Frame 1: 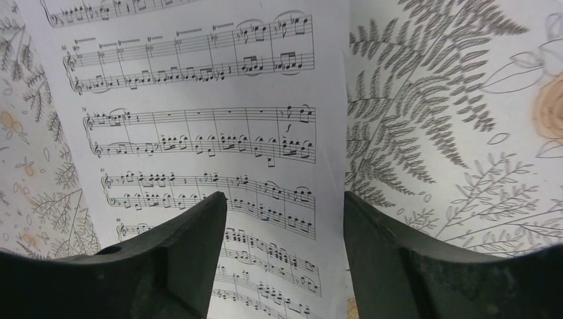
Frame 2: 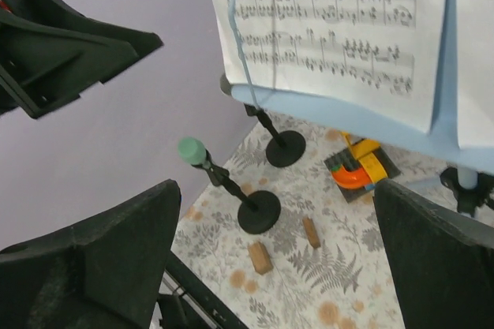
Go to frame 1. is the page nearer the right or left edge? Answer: Left.
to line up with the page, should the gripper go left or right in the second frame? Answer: Right.
